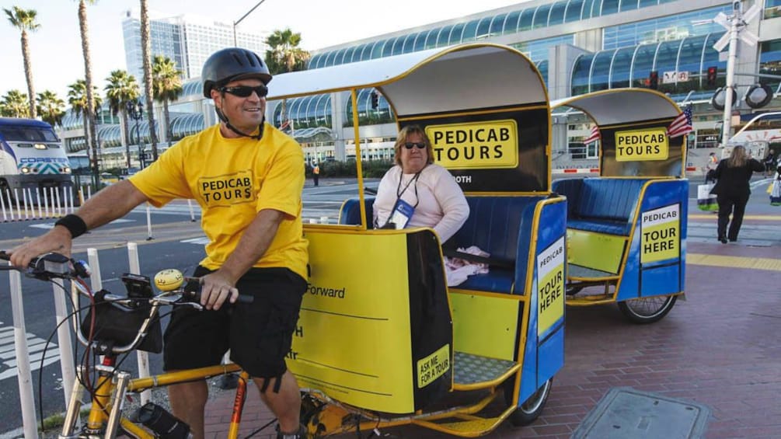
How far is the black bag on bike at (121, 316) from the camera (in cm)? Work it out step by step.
Edges: (80, 326), (161, 326)
Actual size ≈ 29.0 cm
Apparent size = 161 − 80 = 81 px
Focal length ≈ 510 px
Depth = focal length × actual size / apparent size = 510 × 29.0 / 81 = 182.6 cm
